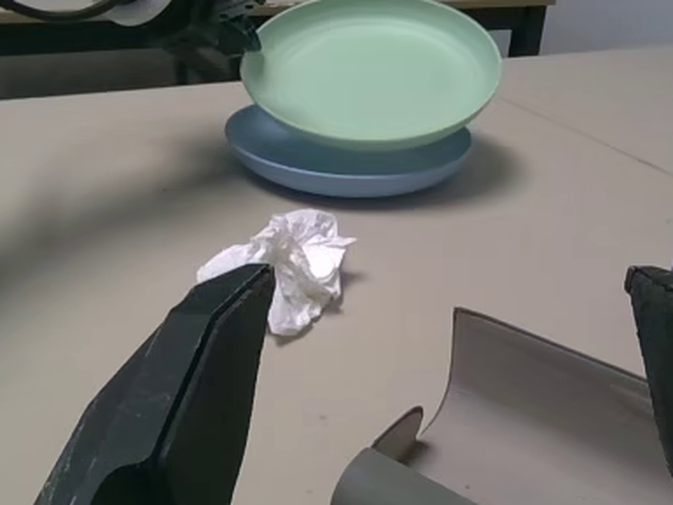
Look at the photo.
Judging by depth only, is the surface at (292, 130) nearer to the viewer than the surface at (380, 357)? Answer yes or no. No
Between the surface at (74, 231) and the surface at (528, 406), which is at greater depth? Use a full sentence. From the camera's viewpoint, the farther of the surface at (74, 231) and the surface at (528, 406) is the surface at (74, 231).
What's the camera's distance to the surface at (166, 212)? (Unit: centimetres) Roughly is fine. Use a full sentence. From where the picture was taken, the surface at (166, 212) is about 44 cm away.
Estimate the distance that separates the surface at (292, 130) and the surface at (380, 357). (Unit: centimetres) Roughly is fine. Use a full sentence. In the real scene, the surface at (292, 130) and the surface at (380, 357) are separated by 22 cm, point to point.
